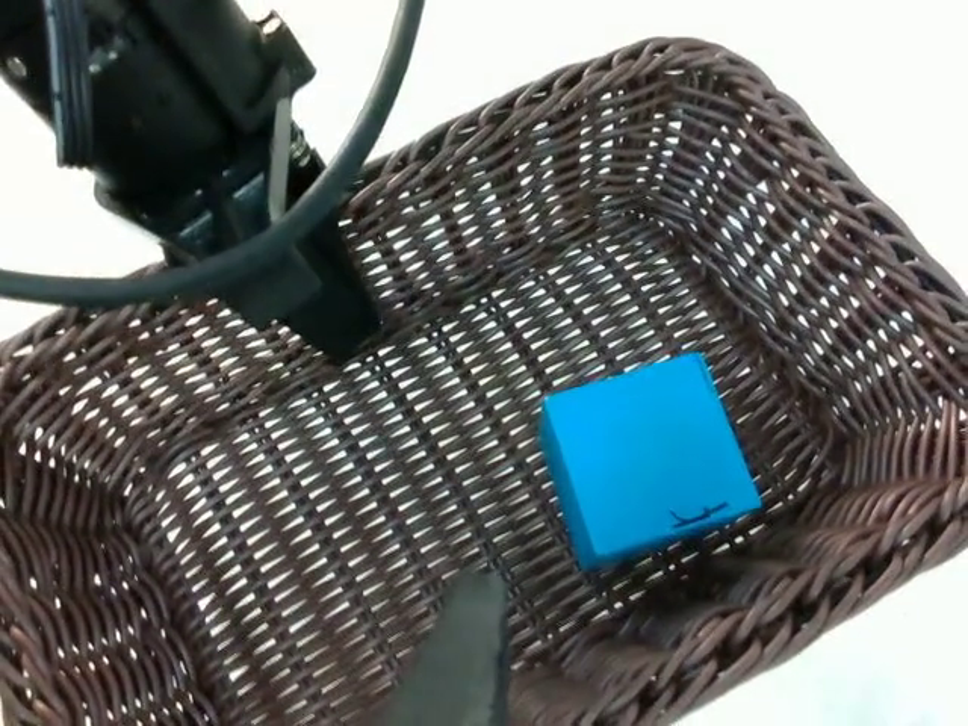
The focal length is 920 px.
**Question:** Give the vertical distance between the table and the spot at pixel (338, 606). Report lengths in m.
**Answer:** 0.023

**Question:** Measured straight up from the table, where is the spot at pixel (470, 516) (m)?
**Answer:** 0.026

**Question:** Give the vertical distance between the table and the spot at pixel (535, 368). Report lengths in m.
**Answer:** 0.029

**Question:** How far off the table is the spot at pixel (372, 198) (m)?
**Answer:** 0.127

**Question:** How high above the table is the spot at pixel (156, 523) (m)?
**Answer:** 0.031

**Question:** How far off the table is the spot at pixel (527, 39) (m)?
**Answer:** 0.000

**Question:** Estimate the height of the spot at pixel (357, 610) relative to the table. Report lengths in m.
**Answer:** 0.023

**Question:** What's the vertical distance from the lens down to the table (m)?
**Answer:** 0.415

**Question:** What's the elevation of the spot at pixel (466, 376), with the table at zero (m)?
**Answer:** 0.028

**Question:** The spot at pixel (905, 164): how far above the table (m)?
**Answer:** 0.000

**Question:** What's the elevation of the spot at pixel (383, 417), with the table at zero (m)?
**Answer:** 0.026

